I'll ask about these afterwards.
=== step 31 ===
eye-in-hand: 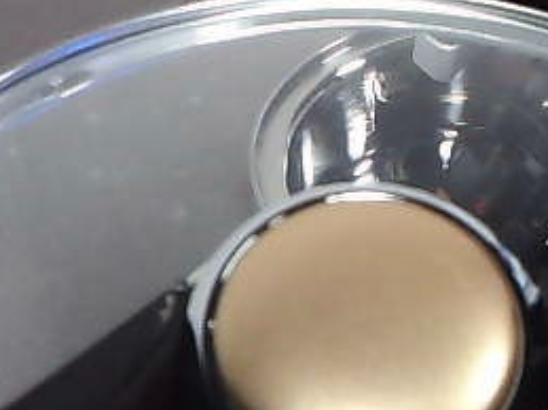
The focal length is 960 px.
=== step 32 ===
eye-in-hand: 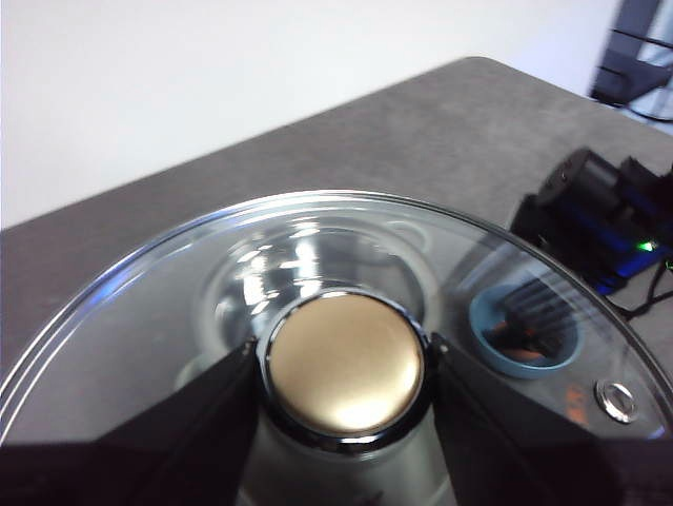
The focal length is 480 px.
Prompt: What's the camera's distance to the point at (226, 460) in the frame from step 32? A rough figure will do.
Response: Approx. 10 centimetres

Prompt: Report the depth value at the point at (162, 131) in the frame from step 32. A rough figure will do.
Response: Approx. 82 centimetres

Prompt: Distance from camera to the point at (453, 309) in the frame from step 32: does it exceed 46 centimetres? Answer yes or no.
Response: No

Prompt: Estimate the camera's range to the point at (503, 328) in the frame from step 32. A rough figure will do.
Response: Approx. 20 centimetres

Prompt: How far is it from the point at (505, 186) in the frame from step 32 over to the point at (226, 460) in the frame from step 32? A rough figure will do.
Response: Approx. 78 centimetres

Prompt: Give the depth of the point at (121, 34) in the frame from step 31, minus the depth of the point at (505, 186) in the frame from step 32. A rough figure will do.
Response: -60 centimetres

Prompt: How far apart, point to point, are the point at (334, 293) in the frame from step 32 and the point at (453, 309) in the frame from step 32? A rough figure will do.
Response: Approx. 10 centimetres

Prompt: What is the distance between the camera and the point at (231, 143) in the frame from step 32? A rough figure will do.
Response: Approx. 91 centimetres

